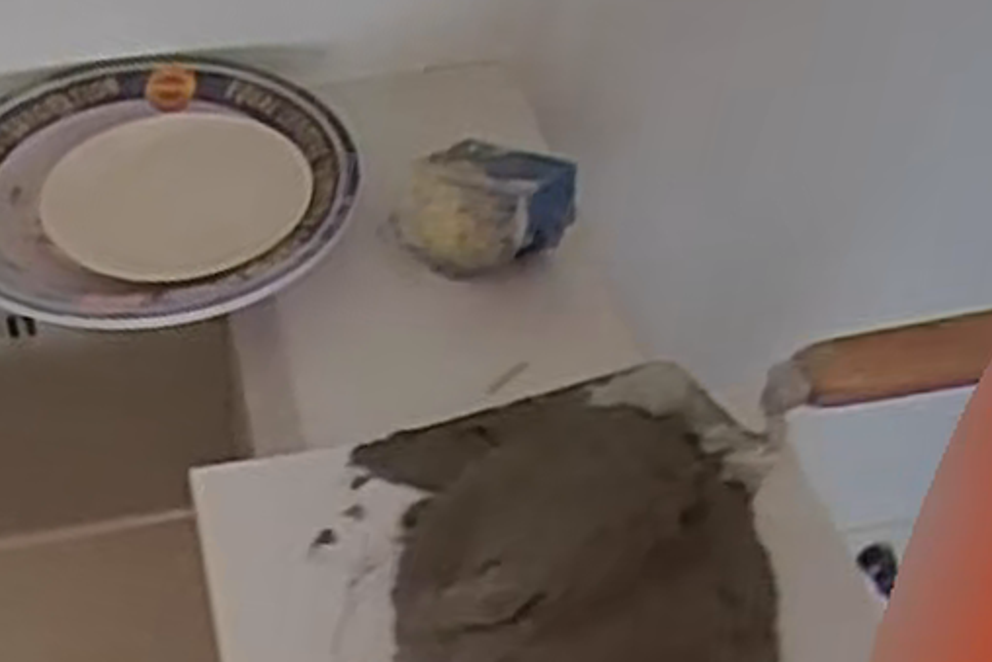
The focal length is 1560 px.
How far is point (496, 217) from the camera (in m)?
0.87
